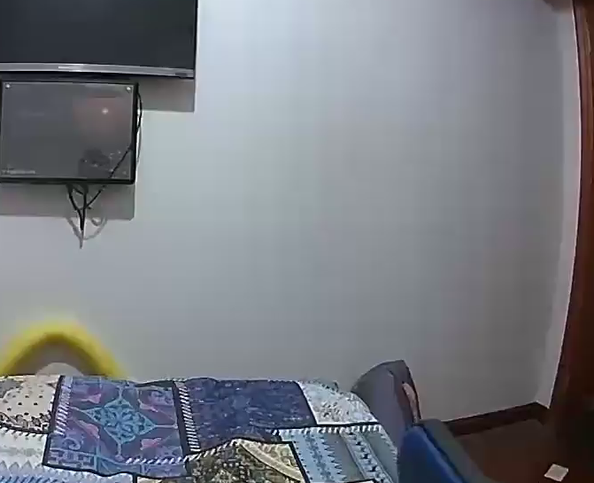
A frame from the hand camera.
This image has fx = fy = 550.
In three-dimensional space, how far apart are pixel (497, 86) and pixel (370, 202)? Reply in plain English.
~2.6ft
Which one's nearer, pixel (131, 372) or pixel (497, 86)? Reply in plain English.
It looks like pixel (131, 372) is nearer.
Which object, pixel (95, 189) or pixel (474, 8), has more distance to the camera? Reply in plain English.
Pixel (474, 8) is deeper.
3ft — is pixel (370, 202) closer than that to the camera?
no
Between pixel (474, 8) and pixel (131, 372), how far is it? Reply in plain English.
Somewhere around 6.1ft.
